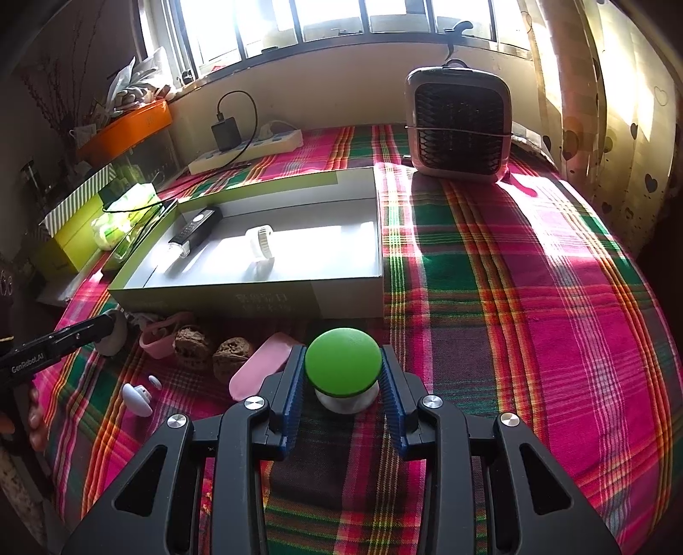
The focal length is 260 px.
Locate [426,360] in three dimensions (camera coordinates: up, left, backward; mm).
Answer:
(-41, -48, -135)

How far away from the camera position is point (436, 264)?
182 mm

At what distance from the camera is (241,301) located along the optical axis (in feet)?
0.509

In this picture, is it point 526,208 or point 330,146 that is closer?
point 526,208

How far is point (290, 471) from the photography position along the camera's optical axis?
0.104 m

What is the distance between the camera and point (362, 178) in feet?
0.778

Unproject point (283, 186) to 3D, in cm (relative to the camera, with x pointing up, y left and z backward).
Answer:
(10.2, 5.7, -25.0)

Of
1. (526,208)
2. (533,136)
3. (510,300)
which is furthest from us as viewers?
(533,136)

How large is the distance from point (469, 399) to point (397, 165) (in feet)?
0.952

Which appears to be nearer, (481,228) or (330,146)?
(481,228)

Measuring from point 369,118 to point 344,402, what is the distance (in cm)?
56.5

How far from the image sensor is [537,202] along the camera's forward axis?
0.738 feet

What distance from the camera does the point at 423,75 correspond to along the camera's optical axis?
19.3 cm

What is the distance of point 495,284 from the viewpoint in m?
0.161

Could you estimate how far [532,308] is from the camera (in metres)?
0.142

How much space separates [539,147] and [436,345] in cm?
39.4

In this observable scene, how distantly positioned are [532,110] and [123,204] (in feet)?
2.795

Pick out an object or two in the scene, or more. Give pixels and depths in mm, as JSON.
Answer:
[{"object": "small heater", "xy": [459, 128], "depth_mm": 215}, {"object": "pink clip", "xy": [160, 337], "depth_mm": 158}, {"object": "white peg", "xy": [138, 399], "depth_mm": 118}, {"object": "open green-sided box", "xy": [256, 301], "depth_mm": 154}, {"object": "dark remote-like bar", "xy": [194, 229], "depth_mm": 238}, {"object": "green-capped knob", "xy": [342, 363], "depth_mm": 107}]
